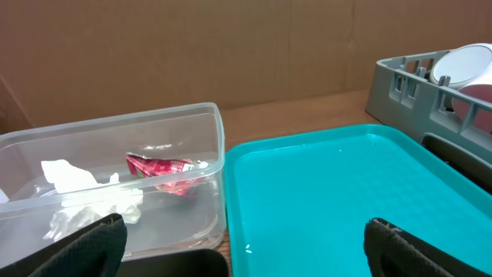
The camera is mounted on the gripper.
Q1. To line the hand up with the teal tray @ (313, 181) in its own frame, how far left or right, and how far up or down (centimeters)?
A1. Right 9.6 cm, down 14.1 cm.

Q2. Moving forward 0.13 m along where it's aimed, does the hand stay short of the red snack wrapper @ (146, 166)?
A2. Yes.

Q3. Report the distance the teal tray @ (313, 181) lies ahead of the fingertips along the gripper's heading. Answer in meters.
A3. 0.226 m.

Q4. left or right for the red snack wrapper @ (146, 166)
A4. Left.

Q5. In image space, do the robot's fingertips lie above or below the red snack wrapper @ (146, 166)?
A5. Below.

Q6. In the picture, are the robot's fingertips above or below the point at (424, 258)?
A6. Above.

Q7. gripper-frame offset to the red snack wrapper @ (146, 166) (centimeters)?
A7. Left 14.8 cm, down 12.6 cm, forward 24.2 cm.

